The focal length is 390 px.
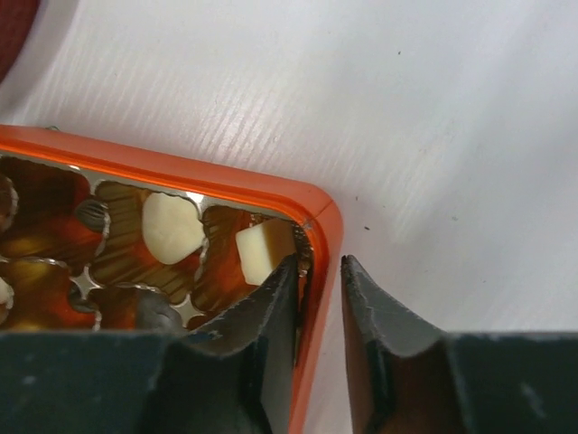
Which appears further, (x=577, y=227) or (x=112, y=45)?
(x=112, y=45)

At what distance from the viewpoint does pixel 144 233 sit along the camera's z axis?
0.585 ft

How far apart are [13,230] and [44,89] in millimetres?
75

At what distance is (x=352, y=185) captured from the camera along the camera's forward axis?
0.176 m

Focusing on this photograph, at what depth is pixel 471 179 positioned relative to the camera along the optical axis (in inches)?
6.45

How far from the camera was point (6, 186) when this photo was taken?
0.172m

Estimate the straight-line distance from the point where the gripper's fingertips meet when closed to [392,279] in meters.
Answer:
0.049

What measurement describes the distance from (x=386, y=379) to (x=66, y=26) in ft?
0.720

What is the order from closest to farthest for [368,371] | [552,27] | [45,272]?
[368,371] → [552,27] → [45,272]

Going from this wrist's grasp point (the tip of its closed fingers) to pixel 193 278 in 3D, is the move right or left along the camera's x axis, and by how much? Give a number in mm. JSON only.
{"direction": "left", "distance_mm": 51}

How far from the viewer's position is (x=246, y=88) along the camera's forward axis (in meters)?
0.181

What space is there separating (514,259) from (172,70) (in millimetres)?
179

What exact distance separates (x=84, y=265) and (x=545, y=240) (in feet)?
0.639

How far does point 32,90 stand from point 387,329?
214 millimetres

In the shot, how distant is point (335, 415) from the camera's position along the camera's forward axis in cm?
19.7

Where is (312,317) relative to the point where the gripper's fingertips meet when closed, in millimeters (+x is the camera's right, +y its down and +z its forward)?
(-3, 18, -14)

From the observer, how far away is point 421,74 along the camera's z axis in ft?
0.532

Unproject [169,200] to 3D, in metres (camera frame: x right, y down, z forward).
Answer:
(-0.051, -0.007, 0.172)

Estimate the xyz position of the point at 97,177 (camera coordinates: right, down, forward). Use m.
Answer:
(-0.069, -0.014, 0.148)

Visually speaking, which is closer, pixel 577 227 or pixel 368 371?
pixel 368 371

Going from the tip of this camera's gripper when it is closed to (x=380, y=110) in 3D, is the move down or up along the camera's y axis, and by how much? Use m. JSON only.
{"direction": "up", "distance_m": 0.064}

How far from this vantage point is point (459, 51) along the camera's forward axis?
0.157 m

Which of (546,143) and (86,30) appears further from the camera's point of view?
(86,30)

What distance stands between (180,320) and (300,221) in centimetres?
7.0

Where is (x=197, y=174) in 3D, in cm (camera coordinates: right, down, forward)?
(-3.4, -1.6, 15.2)

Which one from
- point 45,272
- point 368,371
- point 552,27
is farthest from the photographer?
point 45,272

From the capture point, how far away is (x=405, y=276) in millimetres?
177
